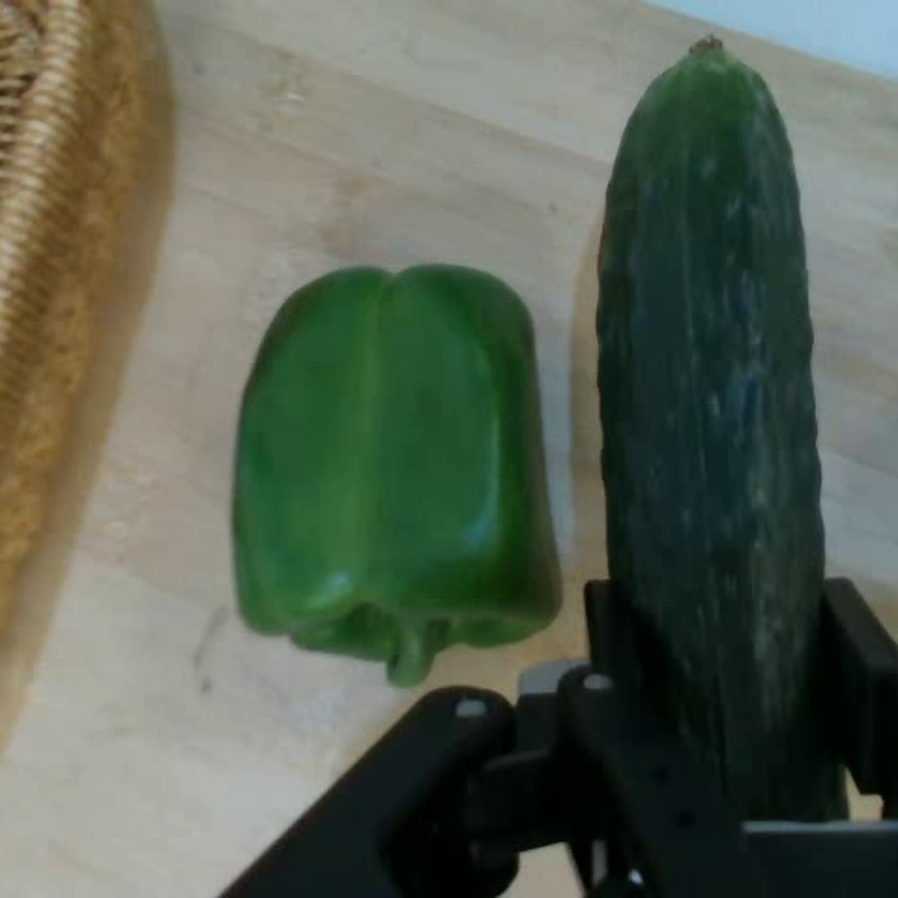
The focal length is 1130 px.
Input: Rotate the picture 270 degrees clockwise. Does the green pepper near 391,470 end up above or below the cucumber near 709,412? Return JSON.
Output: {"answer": "below"}
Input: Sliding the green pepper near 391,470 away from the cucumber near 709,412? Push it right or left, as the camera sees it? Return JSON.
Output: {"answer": "left"}
